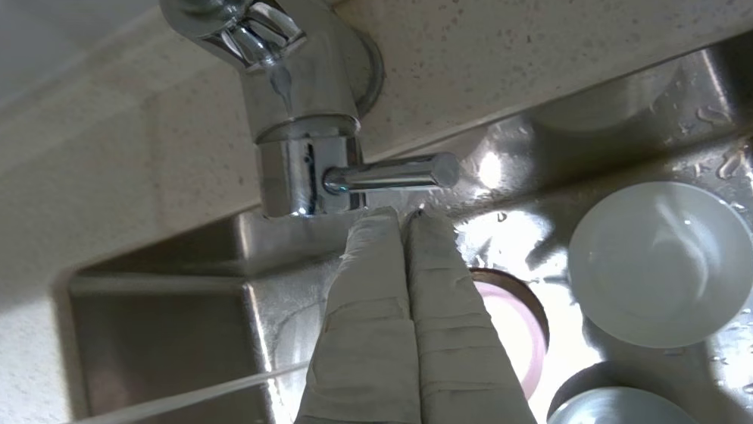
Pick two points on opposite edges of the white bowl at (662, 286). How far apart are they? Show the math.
True size ≈ 12.9 cm
Edge pixels: (662, 182), (662, 347)
Size in the image = 347 - 182 = 165 px
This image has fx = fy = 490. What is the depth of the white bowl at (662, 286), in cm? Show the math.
Distance = focal length * true size / size in the image = 490 * 12.9 / 165 = 38.3 cm
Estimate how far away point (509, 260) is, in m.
0.436
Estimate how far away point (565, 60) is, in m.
0.231
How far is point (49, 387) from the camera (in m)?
0.365
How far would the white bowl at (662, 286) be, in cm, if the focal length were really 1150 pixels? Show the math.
Distance = focal length * true size / size in the image = 1150 * 12.9 / 165 = 89.9 cm
